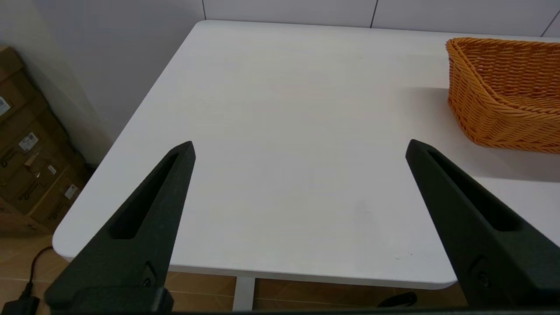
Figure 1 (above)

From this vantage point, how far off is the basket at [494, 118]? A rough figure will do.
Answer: I'd say 0.37 metres.
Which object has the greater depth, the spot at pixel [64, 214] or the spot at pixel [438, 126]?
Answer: The spot at pixel [64, 214] sits farther back.
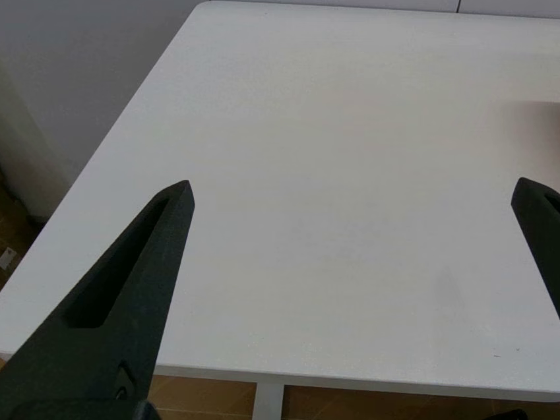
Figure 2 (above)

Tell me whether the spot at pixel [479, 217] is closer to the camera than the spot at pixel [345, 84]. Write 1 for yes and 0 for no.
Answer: 1
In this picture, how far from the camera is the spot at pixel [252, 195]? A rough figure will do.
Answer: That's 0.40 metres.
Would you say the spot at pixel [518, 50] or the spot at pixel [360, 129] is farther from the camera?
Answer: I'd go with the spot at pixel [518, 50].
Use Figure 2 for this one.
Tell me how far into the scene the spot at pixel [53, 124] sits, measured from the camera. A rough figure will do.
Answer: 0.98 metres.
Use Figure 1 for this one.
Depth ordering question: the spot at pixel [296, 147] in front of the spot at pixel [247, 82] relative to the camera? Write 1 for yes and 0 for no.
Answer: 1
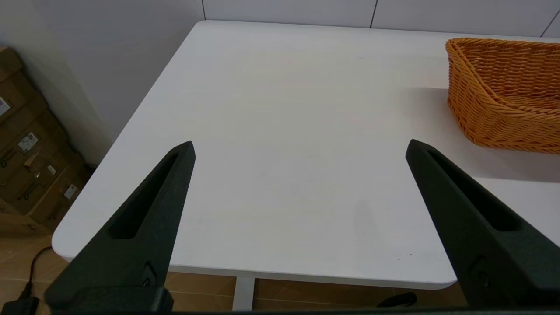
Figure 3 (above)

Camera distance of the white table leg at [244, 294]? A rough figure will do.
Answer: Depth: 0.85 metres.
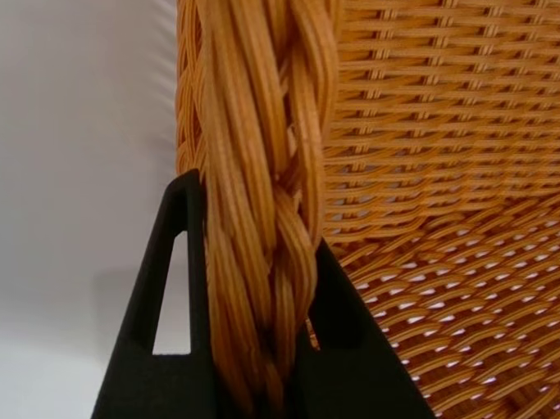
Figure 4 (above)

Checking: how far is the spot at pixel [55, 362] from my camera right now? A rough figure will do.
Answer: Somewhere near 0.19 metres.
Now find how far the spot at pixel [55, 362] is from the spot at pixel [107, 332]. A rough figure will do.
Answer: Roughly 0.02 metres in a straight line.
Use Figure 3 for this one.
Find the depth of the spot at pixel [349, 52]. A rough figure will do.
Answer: Somewhere near 0.60 metres.
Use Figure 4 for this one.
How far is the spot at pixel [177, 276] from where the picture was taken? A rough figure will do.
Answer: Close to 0.20 metres.
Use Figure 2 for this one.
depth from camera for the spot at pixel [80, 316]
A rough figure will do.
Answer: The camera is 0.08 metres from the spot at pixel [80, 316].
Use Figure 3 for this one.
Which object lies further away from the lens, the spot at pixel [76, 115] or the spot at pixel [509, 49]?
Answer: the spot at pixel [76, 115]
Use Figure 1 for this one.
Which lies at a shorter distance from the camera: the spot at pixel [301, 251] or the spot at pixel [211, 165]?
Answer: Pretty sure it's the spot at pixel [301, 251].
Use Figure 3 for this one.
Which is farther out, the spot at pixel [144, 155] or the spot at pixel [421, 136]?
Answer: I'd go with the spot at pixel [421, 136].
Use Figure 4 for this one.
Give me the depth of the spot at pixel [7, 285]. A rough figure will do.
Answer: 0.17 metres.
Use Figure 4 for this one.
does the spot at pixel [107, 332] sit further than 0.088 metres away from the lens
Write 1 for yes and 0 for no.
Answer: 1
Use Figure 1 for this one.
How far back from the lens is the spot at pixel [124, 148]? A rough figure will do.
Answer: I'd say 0.38 metres.
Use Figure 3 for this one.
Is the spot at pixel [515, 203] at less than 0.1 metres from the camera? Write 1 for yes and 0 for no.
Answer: 0
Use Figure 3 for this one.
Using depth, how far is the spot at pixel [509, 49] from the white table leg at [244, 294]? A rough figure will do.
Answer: 0.87 metres or so.
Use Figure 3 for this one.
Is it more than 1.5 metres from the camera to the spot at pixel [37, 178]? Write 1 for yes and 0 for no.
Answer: 0
